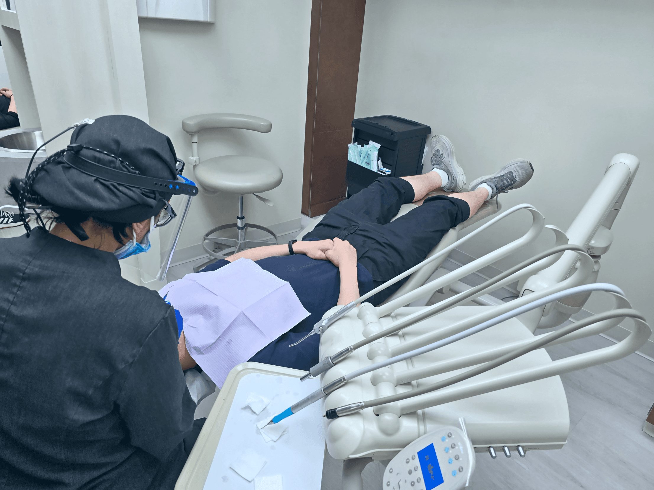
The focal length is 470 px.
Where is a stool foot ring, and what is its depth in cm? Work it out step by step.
Location: (236, 242)
Edges: (202, 244), (276, 236)
Size in pixels = sqrt((276 - 202)^2 + (244 - 236)^2) = 74 px
Actual size: about 39.0 cm
Distance = focal length * actual size / size in pixels = 470 * 39.0 / 74 = 247.7 cm
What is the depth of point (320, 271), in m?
1.540
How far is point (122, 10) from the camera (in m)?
1.695
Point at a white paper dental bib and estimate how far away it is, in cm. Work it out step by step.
Location: (232, 313)
Edges: (184, 325), (296, 298)
Size in pixels = sqrt((296 - 184)^2 + (325 - 298)^2) = 115 px
Actual size: about 30.9 cm
Distance = focal length * actual size / size in pixels = 470 * 30.9 / 115 = 126.3 cm
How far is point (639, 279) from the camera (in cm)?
199.1
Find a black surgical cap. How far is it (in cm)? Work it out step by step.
Location: (104, 192)
Edges: (35, 193), (173, 151)
Size in pixels = sqrt((173 - 35)^2 + (193 - 151)^2) = 144 px
Actual size: about 25.4 cm
Distance = focal length * actual size / size in pixels = 470 * 25.4 / 144 = 82.9 cm
